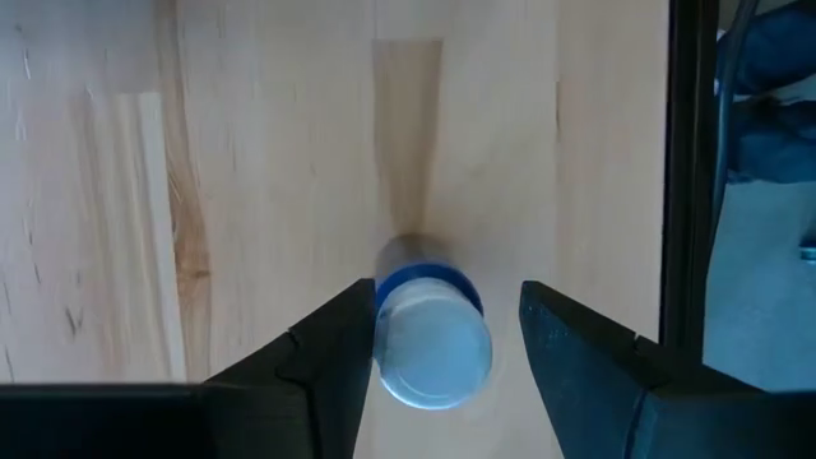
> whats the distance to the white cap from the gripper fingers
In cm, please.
1.8 cm.
